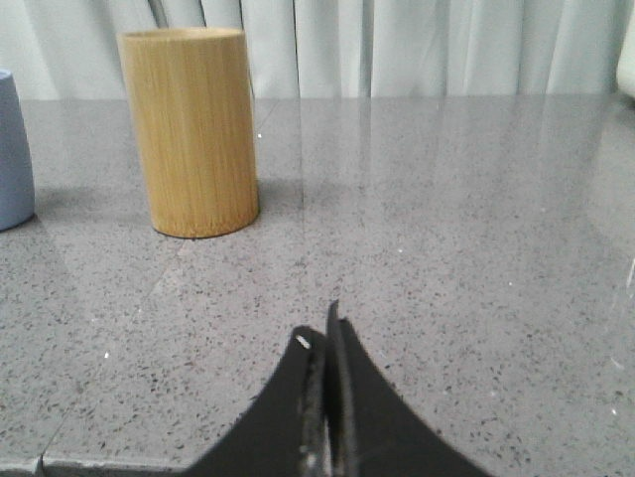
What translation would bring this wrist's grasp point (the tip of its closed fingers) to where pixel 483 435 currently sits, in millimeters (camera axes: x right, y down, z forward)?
(62, 48, 74)

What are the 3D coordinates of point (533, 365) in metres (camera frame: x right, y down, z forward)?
(0.099, 0.063, 0.224)

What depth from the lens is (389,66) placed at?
70.9cm

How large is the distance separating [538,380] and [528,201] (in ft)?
0.665

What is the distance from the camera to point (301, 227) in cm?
35.5

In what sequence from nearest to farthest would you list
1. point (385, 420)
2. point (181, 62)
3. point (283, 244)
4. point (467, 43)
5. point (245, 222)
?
point (385, 420)
point (181, 62)
point (283, 244)
point (245, 222)
point (467, 43)

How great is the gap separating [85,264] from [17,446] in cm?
14.2

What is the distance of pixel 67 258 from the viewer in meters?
0.325

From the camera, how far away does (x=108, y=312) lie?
10.63 inches

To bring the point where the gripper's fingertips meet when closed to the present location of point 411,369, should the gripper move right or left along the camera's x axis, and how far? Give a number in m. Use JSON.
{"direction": "right", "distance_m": 0.041}

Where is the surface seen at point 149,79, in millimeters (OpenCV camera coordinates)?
(-100, -89, 298)

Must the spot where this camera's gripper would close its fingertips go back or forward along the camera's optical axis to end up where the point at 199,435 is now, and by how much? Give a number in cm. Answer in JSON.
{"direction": "forward", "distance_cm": 7.8}

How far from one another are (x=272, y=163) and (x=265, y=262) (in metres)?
0.196

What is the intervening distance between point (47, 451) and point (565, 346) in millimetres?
229

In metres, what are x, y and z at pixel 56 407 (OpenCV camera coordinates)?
(-0.110, 0.077, 0.210)

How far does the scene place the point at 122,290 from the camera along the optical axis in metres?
0.289

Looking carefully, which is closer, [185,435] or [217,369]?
[185,435]

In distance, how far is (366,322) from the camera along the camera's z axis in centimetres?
25.4

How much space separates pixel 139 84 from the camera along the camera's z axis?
0.992 feet

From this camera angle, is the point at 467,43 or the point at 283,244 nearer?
the point at 283,244

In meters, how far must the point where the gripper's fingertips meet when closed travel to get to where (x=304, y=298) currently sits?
0.159

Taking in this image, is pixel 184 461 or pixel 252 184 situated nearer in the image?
pixel 184 461

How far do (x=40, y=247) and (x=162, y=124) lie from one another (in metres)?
0.126

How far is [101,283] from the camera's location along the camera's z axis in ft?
0.972

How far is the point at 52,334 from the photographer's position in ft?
0.835

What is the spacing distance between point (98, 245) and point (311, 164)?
0.709 feet

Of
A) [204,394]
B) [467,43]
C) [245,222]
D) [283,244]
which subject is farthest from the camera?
[467,43]
